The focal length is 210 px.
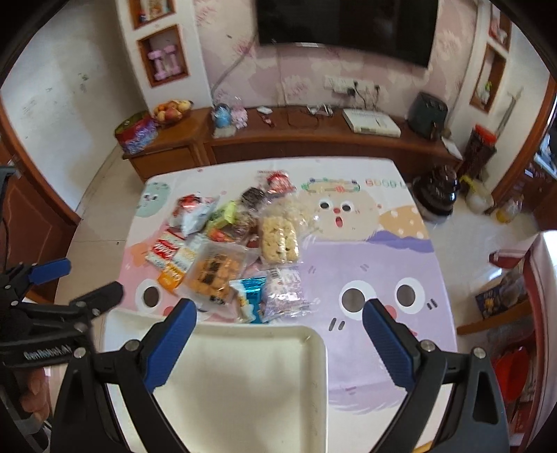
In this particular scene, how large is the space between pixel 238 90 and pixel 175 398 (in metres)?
1.520

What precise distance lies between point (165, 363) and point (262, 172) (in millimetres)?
446

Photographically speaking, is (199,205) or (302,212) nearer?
(199,205)

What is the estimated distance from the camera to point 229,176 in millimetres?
470

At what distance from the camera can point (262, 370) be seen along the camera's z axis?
0.882 ft

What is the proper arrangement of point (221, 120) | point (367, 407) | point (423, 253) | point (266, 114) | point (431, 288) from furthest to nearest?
point (266, 114) → point (221, 120) → point (423, 253) → point (431, 288) → point (367, 407)

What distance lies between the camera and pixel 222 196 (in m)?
0.439

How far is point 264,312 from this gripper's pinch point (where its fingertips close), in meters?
0.174

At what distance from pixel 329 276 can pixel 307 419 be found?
0.234 m

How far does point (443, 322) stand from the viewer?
0.910ft

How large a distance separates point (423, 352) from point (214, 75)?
1517mm

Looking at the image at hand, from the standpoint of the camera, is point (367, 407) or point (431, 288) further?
point (431, 288)

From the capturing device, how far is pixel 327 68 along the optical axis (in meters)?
0.975

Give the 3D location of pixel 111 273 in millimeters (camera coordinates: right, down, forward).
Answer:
(-1108, 221, 1073)

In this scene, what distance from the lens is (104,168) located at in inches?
63.77

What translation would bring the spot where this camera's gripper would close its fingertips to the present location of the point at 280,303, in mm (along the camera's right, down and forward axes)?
(0, 52, 160)

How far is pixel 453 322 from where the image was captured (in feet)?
0.898

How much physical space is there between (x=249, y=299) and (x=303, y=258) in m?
0.120

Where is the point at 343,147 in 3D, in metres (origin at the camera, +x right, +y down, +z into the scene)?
(0.368, -0.526, 1.097)

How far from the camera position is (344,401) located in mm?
237

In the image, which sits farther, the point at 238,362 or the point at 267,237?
the point at 267,237

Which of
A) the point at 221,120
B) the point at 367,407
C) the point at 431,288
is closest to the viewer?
the point at 367,407

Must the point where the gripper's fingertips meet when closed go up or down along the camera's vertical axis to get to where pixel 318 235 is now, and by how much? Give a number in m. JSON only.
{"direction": "up", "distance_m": 0.044}

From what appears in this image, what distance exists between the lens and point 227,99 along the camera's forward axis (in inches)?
43.90

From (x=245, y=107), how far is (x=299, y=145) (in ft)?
1.766

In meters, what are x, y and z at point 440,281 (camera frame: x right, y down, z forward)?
(0.309, 0.080, 0.317)

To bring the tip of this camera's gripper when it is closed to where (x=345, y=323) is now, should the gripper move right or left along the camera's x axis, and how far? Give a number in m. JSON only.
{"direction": "right", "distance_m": 0.101}
